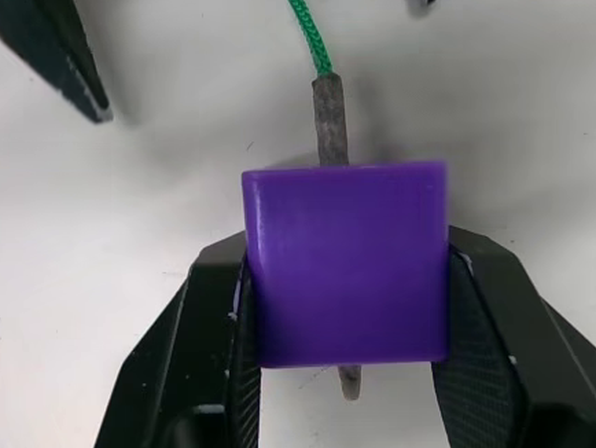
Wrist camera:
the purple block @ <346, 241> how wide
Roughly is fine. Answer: About 3 centimetres
